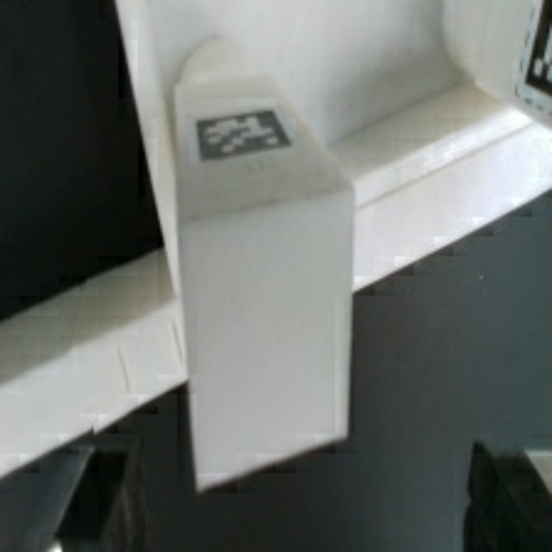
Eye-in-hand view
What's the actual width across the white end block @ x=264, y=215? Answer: approx. 3.0cm
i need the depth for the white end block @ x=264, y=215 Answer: approx. 6.5cm
